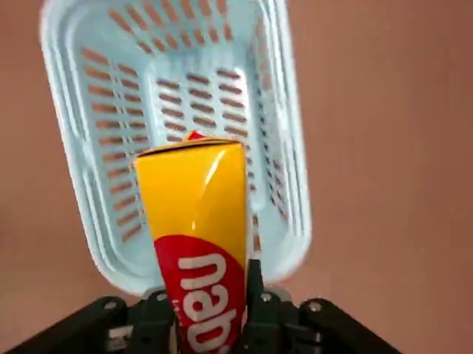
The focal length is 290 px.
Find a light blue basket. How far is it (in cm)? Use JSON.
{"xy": [146, 71], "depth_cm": 44.4}
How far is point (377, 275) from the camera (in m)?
0.482
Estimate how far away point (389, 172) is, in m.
0.453
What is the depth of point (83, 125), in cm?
29.9
